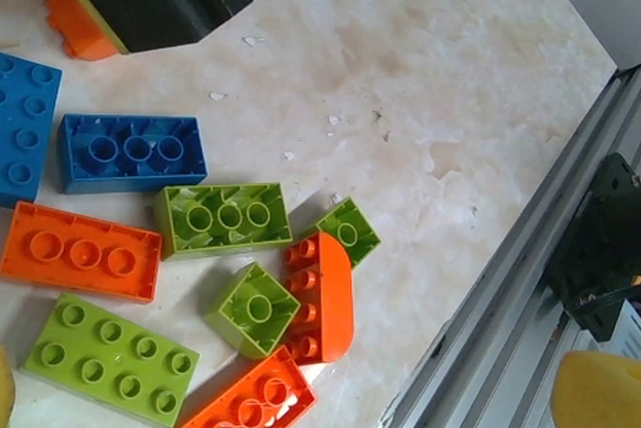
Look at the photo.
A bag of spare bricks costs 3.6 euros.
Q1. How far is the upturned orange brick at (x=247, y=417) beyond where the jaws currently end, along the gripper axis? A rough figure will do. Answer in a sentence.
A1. In the pointing direction, the distance still to close between the jaws and the upturned orange brick at (x=247, y=417) is 103 millimeters.

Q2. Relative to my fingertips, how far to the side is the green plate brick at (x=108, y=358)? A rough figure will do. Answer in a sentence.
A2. Measured sideways from the fingers, the position of the green plate brick at (x=108, y=358) is 69 millimeters to the left.

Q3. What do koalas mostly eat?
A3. Koalas mostly eat eucalyptus leaves.

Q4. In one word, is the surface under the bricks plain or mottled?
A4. Mottled

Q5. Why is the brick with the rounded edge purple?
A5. It's orange, not purple.

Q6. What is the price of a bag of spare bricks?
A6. 3.6 euros

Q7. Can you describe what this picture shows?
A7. Blue, green and orange toy building bricks lie scattered on a pale, mottled surface beside a grey metal rail.

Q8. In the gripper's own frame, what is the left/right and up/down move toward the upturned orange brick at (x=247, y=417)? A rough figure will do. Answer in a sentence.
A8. The gripper is lined up with the upturned orange brick at (x=247, y=417) once it moves 16 millimeters to the left and 135 millimeters down.

